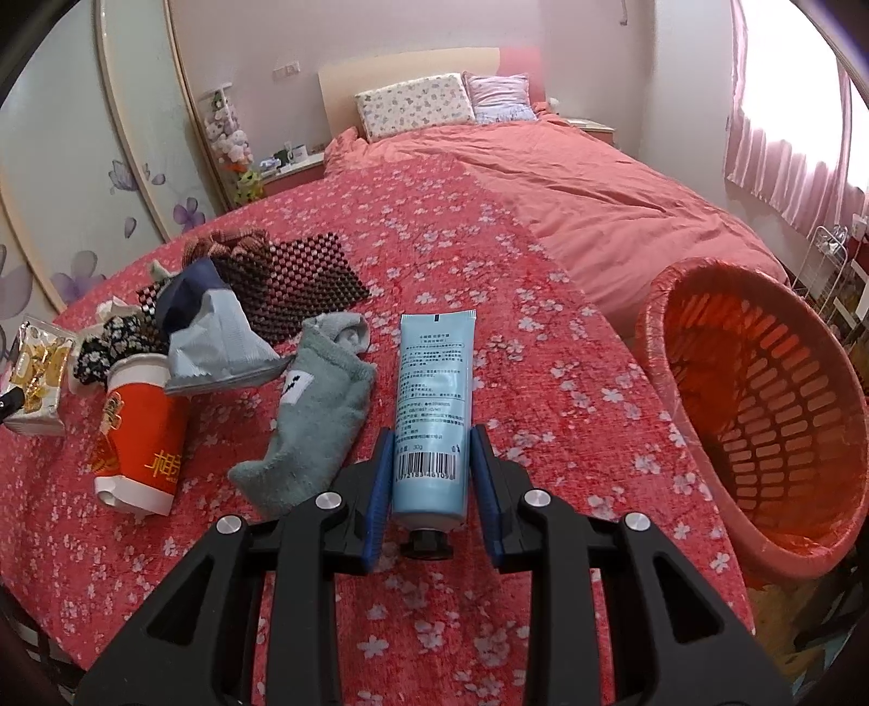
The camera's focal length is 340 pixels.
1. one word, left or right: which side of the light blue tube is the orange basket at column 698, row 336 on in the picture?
Right
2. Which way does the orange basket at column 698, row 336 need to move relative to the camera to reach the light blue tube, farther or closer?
Closer
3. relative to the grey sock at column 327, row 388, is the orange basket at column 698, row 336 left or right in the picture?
Right
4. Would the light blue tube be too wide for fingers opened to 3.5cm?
Nope
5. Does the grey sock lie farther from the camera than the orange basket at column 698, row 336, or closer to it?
Closer
